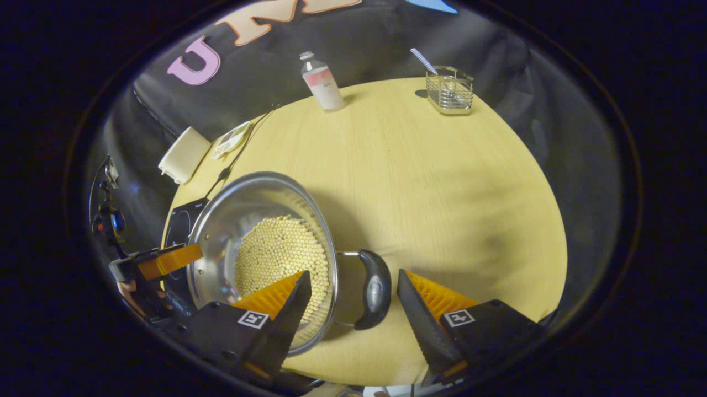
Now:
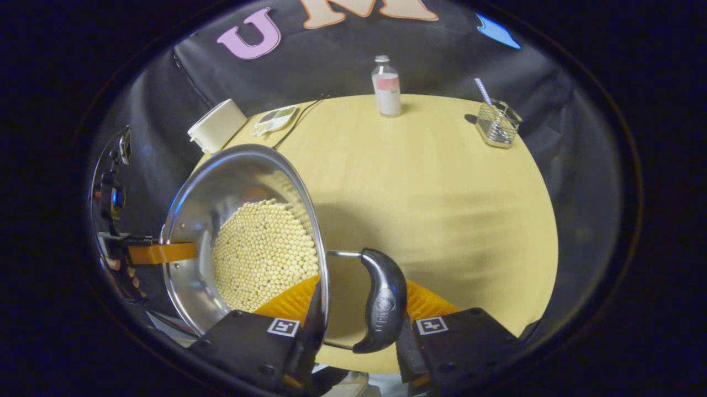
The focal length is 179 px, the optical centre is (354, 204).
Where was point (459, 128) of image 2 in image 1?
[408, 105]
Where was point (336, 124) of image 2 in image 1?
[282, 131]
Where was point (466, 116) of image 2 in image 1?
[417, 92]
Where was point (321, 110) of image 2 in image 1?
[271, 120]
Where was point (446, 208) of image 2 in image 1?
[397, 195]
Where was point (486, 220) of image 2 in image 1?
[455, 201]
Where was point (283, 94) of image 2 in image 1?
[238, 112]
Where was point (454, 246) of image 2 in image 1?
[415, 240]
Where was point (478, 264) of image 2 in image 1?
[453, 257]
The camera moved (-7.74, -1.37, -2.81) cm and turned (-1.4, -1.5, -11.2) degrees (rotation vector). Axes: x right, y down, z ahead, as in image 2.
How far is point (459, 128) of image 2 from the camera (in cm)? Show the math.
In image 1: (408, 105)
Lens distortion: too large to triangulate
Depth by eye ~ 32.8 cm
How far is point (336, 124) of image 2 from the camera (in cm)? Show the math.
In image 1: (282, 131)
Lens distortion: too large to triangulate
Depth by eye ~ 40.6 cm
